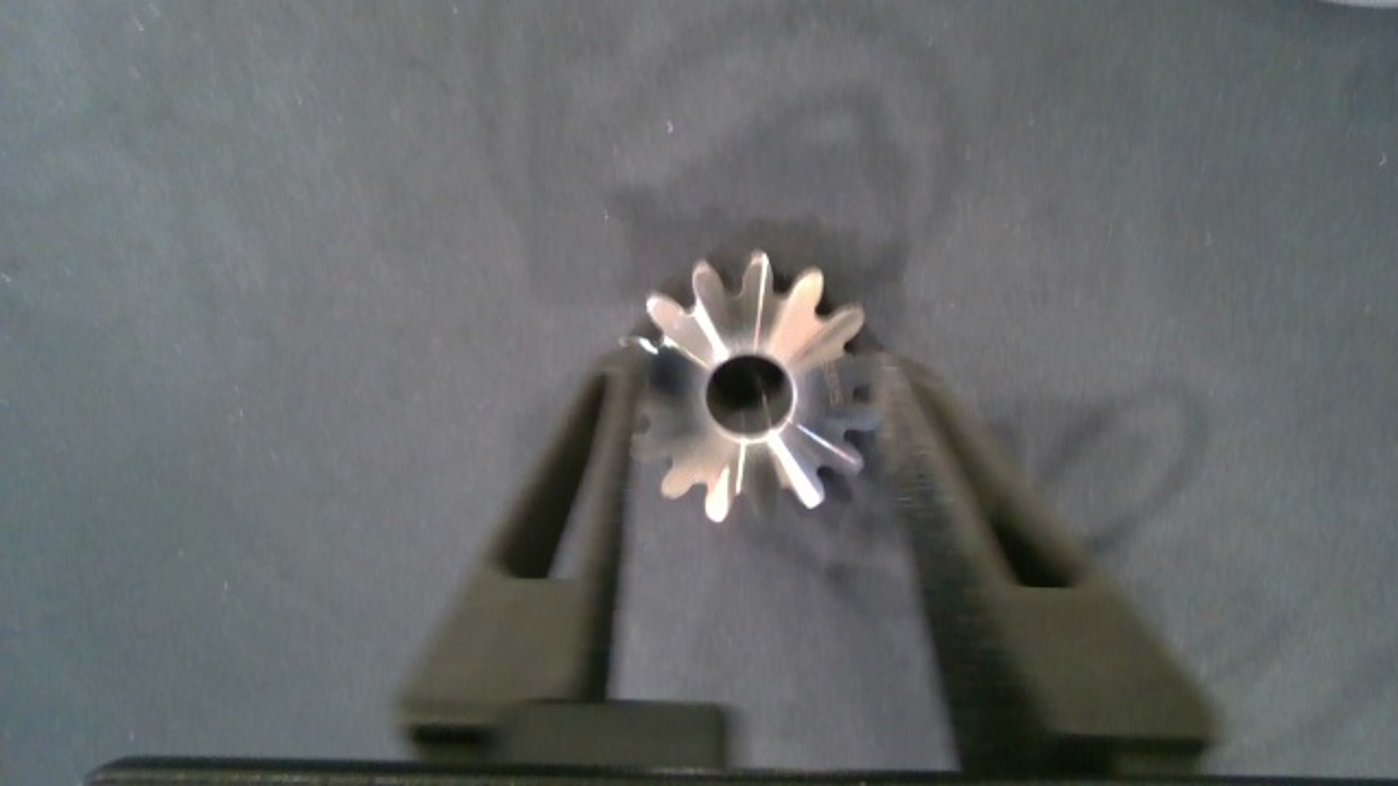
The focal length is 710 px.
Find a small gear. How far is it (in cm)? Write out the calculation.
Location: (750, 411)
Endpoints: (739, 293), (762, 503)
Apparent size = √((762 − 739)² + (503 − 293)²) = 211 px
Real size ≈ 4.3 cm
Distance from the camera = focal length × real size ÷ apparent size = 710 × 4.3 ÷ 211 = 14.5 cm
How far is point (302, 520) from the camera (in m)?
0.175
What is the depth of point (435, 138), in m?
0.152
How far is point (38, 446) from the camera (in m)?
0.172
